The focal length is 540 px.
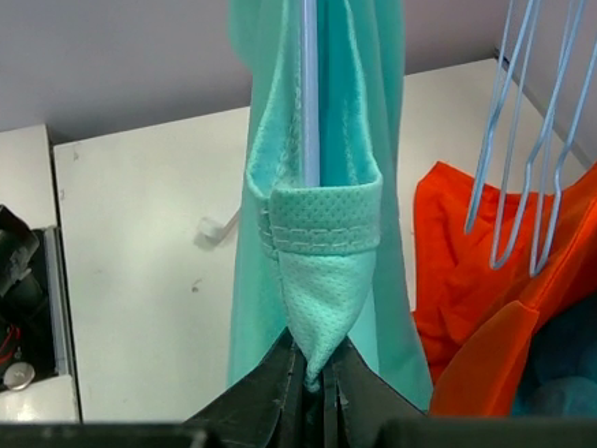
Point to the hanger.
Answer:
(309, 85)

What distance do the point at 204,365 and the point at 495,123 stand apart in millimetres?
536

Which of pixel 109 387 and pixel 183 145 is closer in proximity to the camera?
pixel 109 387

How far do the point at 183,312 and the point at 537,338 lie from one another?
38.1 centimetres

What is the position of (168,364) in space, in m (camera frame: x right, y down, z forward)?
(-0.138, 0.150, 0.569)

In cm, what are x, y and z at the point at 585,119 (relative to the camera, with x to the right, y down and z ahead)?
(41.7, -15.1, 77.6)

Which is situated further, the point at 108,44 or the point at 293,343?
the point at 108,44

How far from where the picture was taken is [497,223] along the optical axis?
25.49 inches

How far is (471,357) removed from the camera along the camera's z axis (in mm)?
375

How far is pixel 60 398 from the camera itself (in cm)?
54.1

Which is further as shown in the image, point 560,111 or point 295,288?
point 560,111

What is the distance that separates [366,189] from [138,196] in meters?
0.64

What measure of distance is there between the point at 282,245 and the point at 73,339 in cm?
54.4

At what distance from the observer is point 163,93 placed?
79.9 centimetres

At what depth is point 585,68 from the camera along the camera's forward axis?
0.76 m

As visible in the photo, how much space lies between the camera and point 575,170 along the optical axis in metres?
0.76

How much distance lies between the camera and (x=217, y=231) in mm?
656

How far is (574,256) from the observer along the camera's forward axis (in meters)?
0.32
